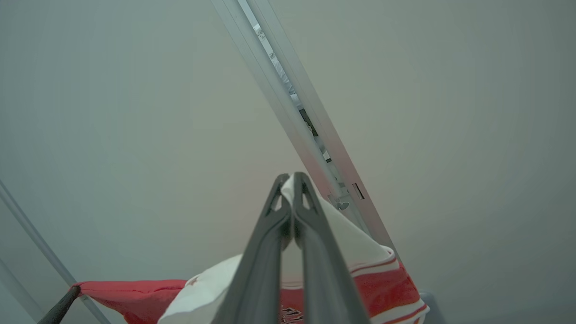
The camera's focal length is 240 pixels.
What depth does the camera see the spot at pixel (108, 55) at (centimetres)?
48.6 cm, roughly.
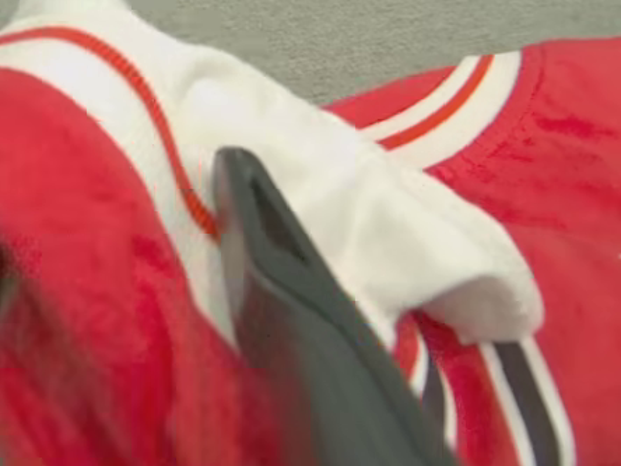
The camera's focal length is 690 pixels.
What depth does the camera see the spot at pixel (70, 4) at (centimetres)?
11.8 cm, roughly.
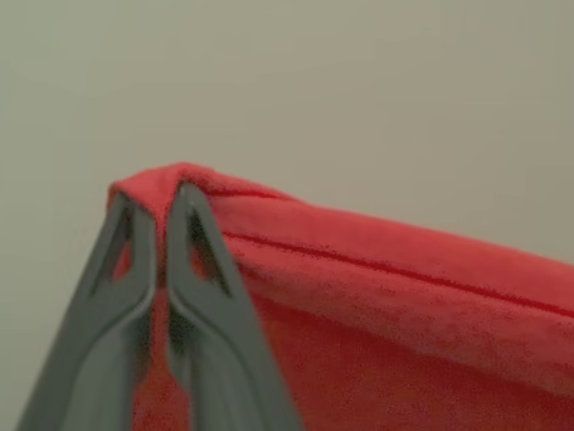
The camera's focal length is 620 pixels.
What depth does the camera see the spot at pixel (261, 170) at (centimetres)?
36.4 cm, roughly.
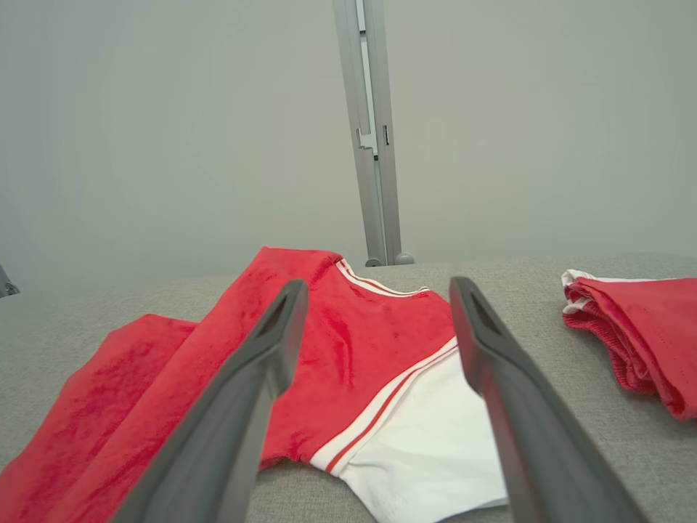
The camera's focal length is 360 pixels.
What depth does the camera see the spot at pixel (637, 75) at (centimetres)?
54.3 cm, roughly.
